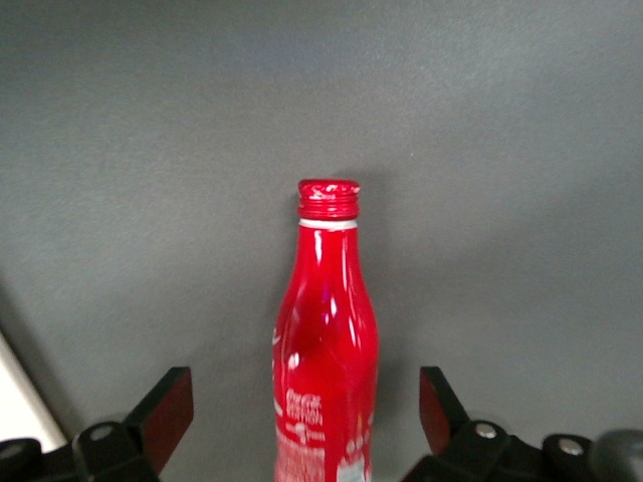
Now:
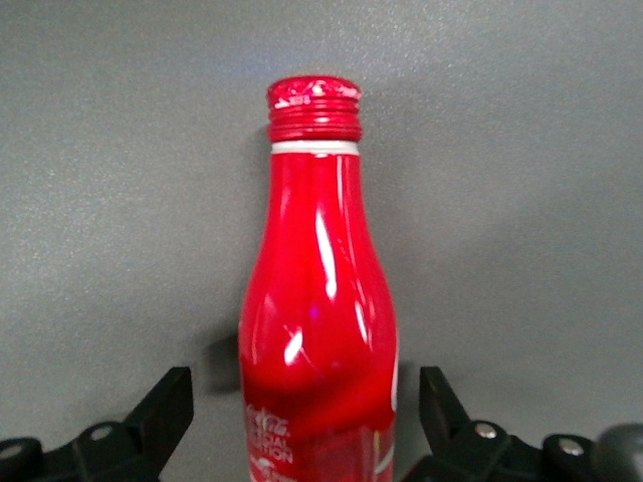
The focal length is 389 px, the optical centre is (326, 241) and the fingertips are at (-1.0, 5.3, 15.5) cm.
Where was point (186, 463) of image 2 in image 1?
[214, 421]
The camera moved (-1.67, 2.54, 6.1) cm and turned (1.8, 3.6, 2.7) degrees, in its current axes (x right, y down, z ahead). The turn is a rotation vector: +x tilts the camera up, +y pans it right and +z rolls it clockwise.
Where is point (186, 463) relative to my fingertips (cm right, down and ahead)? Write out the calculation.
Same point in image 1: (214, 421)
Lens distortion: small
Corrected for the turn = (214, 421) rotated by (-1.8, -3.6, -2.7) degrees = (194, 446)
Disparity in y = 446 - 463 = -17 px
Pixels from centre = 446 - 241 = 205 px
Depth = (focal length × move down - pixels from centre × move ahead) / disparity = (389 × 2.54 - 205 × 6.1) / (-17) = (988.06 - 1250.5) / (-17) = -262.44 / (-17) = 15.4 cm
Right of the camera = (x - centre x) × depth / focal length = (186 - 326) × 15.4 / 389 = -5.5 cm
Down from the camera = (y - centre y) × depth / focal length = (463 - 241) × 15.4 / 389 = 8.8 cm
Offset = (right, down, depth) - fingertips = (-5.5, 8.8, 15.4) - (-1.0, 5.3, 15.5) = (-4.5, 3.5, -0.1) cm
Would closing now pinch that exact spot? no
